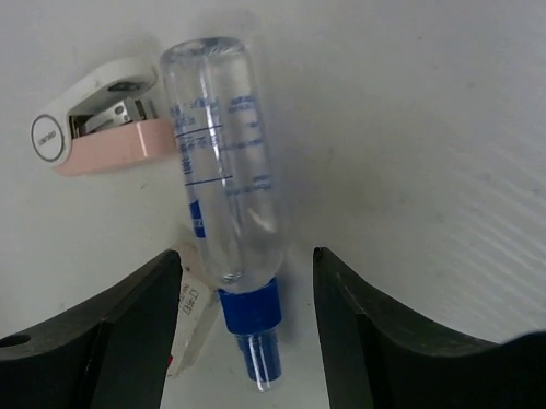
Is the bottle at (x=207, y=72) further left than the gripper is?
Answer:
Yes
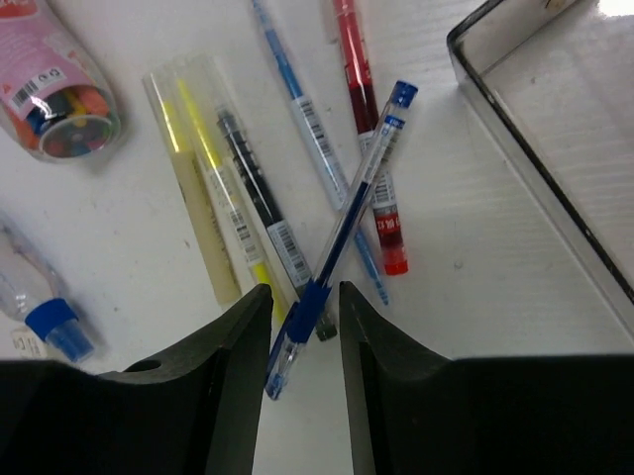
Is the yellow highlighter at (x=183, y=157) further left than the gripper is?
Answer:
Yes
